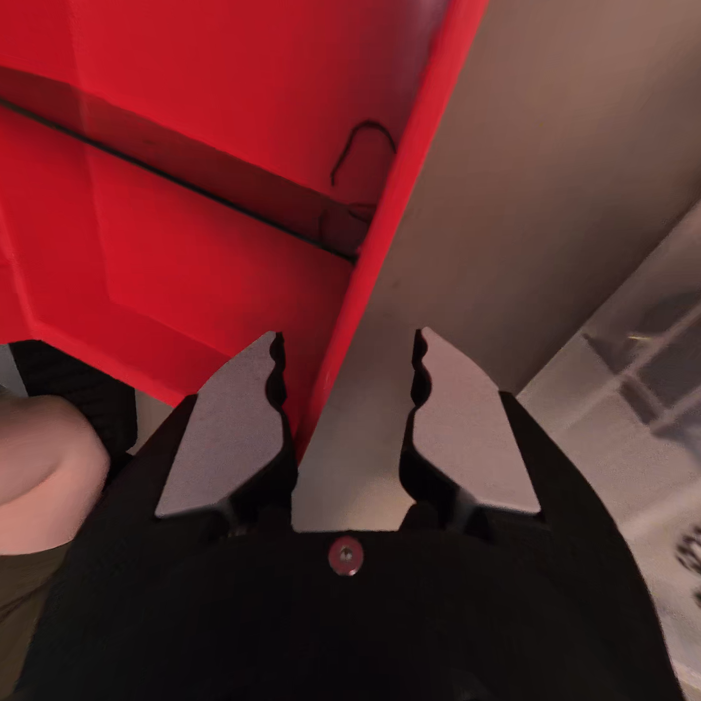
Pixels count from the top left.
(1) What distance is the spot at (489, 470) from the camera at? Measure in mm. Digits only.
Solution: 69
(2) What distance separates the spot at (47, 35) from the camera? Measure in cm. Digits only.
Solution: 14.5
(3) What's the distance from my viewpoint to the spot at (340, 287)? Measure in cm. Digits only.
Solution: 17.3
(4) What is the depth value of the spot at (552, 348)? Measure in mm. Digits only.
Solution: 156
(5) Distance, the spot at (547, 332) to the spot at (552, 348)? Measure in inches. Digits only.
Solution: 0.4
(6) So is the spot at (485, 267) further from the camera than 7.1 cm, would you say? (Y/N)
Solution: Y.
